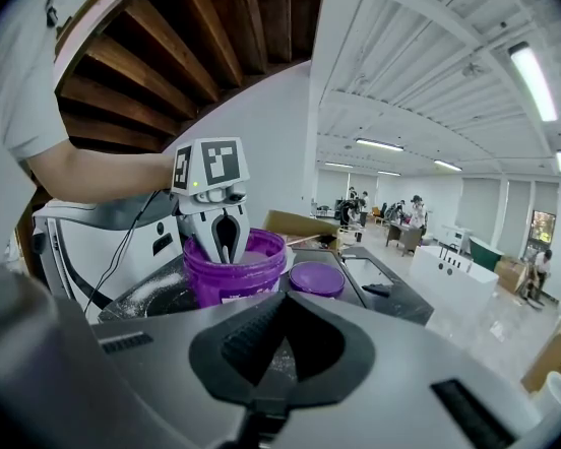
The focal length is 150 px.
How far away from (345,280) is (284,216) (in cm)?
74.8

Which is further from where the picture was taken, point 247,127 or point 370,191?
point 370,191

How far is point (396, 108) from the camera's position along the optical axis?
1690 mm

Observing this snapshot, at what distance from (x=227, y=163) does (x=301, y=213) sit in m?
1.506

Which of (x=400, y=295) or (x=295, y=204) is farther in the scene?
(x=295, y=204)

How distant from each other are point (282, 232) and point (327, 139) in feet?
11.971

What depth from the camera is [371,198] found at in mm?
4904

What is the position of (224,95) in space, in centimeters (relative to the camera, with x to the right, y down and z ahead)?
(-57.2, -126.2, 118.9)

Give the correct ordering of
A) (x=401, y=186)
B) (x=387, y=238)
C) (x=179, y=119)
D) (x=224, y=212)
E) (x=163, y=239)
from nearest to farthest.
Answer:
(x=224, y=212), (x=163, y=239), (x=179, y=119), (x=387, y=238), (x=401, y=186)

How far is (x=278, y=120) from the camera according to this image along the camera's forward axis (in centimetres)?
133.7

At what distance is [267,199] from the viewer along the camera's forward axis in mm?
1567

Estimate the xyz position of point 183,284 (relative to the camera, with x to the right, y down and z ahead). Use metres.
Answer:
(-0.253, 0.159, 0.353)

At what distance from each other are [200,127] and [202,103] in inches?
9.85

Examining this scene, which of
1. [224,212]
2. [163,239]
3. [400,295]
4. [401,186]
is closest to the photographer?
[224,212]

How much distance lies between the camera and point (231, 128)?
4.380 ft

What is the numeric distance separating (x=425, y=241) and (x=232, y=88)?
5.549 meters

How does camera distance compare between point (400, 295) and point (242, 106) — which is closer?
point (400, 295)

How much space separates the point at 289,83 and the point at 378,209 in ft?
16.926

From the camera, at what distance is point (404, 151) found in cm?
336.5

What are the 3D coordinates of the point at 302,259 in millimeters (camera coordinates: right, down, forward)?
(81, 132, 563)

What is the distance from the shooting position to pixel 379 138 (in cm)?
301.2

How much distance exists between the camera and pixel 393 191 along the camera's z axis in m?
4.504

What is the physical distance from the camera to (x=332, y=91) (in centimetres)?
169.9
